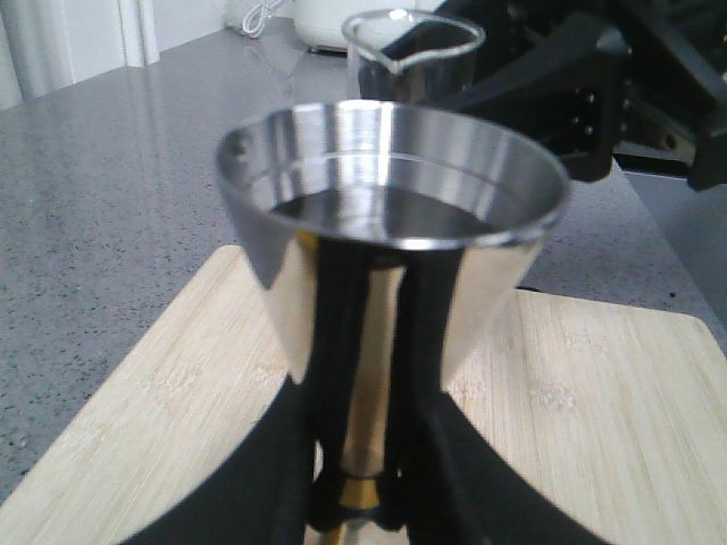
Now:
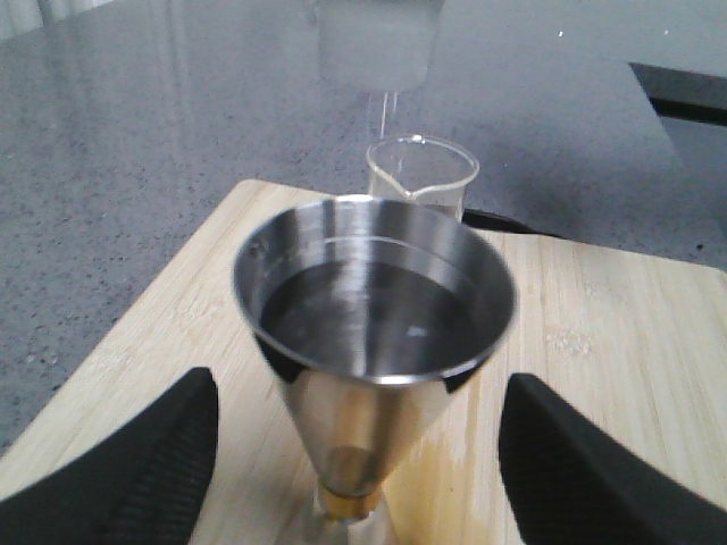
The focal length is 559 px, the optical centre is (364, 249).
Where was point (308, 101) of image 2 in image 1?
hidden
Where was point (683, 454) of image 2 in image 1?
[674, 508]
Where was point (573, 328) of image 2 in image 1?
[555, 382]
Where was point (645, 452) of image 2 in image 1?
[637, 508]
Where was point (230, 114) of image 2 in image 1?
[208, 182]
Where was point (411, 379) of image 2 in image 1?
moved
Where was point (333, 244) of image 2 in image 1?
moved
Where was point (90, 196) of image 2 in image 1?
[65, 269]
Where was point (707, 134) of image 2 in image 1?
[671, 186]
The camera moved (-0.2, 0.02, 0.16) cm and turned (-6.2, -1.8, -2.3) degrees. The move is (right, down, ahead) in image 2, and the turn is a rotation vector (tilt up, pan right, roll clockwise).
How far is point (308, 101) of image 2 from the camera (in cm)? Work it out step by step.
Match in image 1: hidden, so can't triangulate
Depth: about 48.6 cm
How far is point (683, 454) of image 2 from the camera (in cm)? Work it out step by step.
Match in image 1: (674, 508)
Lens distortion: small
Corrected for the turn = (674, 508) rotated by (6.2, 1.8, 2.3) degrees = (674, 454)
Disparity in x = 674 - 683 = -9 px, too small to triangulate
Depth: about 20.6 cm
